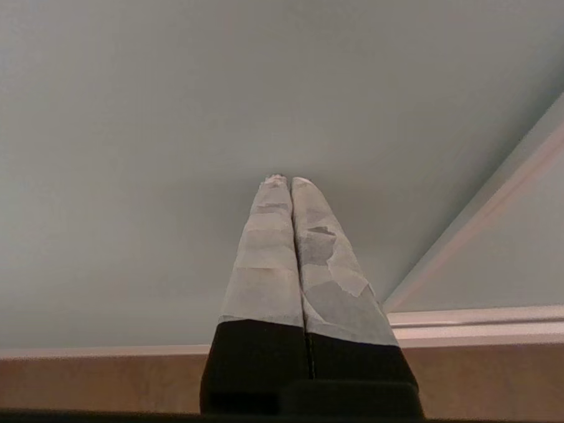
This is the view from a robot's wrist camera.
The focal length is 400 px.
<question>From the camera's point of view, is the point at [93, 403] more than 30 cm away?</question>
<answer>Yes.</answer>
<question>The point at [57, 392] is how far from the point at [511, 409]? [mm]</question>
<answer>852 mm.</answer>
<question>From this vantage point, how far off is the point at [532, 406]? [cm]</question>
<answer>73.2 cm.</answer>
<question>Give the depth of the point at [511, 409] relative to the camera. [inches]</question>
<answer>28.7 in.</answer>
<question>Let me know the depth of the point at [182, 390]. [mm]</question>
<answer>767 mm.</answer>
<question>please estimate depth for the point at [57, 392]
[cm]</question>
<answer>77.6 cm.</answer>
